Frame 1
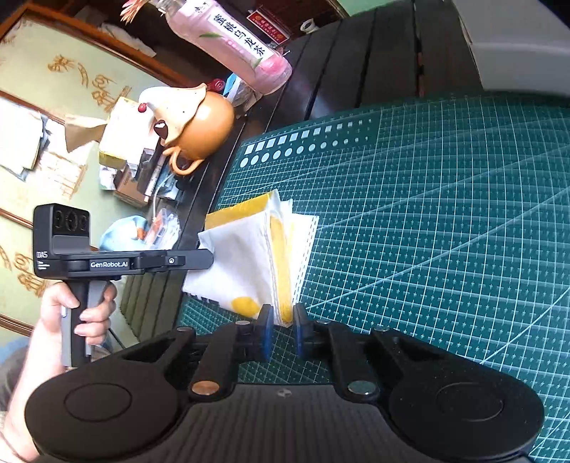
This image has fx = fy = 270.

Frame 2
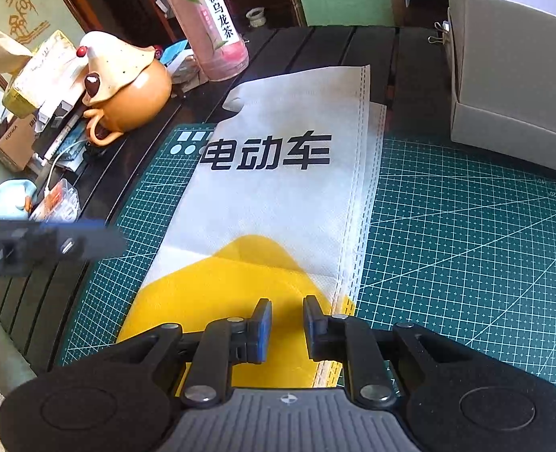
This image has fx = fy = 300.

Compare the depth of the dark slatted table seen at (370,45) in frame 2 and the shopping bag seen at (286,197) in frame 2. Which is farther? The dark slatted table.
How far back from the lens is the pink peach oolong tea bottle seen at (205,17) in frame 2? 261 mm.
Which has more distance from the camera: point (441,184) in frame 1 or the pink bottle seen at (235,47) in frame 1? The pink bottle seen at (235,47) in frame 1.
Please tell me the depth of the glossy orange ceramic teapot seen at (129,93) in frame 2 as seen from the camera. 286 mm.
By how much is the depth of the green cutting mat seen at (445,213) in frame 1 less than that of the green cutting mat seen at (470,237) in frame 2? 35 mm.
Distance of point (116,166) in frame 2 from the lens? 312 mm.
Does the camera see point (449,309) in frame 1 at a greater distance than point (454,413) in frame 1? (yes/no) Yes.
